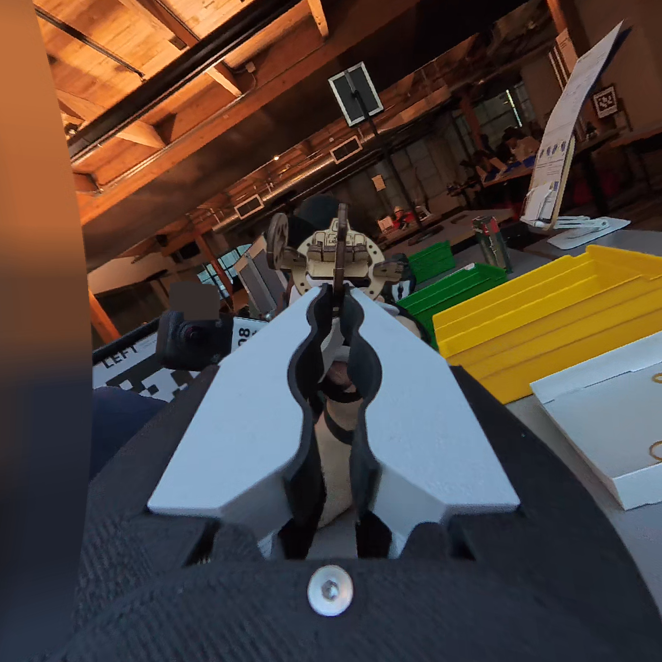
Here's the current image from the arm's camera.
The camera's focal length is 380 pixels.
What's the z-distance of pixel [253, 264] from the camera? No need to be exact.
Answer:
34 in
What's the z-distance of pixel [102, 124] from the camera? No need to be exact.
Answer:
145 in
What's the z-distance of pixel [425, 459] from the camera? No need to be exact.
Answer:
3 in
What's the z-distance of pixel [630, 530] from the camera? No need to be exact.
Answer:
12 in
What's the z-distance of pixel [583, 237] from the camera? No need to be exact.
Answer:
42 in
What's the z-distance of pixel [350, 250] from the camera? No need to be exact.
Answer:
6 in
